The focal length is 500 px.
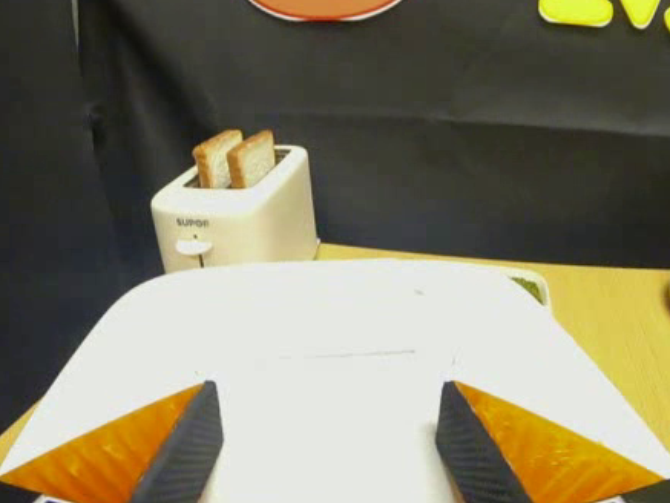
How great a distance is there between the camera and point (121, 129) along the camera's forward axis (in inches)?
30.07

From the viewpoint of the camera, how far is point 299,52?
0.669m

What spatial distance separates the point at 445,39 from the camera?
629 mm

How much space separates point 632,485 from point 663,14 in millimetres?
775

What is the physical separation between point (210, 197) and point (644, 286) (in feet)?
1.894

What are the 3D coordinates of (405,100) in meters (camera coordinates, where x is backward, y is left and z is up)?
(-0.681, -0.104, 0.250)

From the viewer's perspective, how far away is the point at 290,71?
2.246 feet

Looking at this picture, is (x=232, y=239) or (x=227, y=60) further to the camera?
(x=227, y=60)

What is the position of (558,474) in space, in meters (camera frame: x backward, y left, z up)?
(-0.098, -0.052, -0.063)

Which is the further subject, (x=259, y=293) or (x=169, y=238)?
(x=169, y=238)

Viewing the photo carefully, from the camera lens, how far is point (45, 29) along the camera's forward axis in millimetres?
604

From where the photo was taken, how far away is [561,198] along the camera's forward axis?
0.707 metres

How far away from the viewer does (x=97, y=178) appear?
78.5 cm

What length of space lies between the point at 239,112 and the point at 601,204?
1.975ft

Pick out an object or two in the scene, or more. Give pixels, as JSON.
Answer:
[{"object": "white rice cooker", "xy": [324, 356]}]

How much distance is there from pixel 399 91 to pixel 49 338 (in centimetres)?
77.4

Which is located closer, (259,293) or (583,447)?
(583,447)

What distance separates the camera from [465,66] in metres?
0.643
